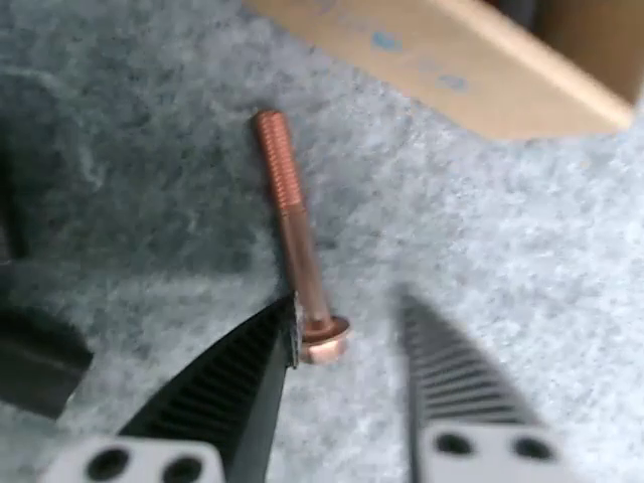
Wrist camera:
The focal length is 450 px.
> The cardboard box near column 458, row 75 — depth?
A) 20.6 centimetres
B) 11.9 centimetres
B)
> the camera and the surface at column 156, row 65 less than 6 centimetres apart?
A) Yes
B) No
B)
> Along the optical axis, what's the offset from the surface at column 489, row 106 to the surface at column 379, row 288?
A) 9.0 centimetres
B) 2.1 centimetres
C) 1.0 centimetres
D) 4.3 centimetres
B)
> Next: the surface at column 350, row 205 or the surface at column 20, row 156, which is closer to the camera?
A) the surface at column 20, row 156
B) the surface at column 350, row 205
A)
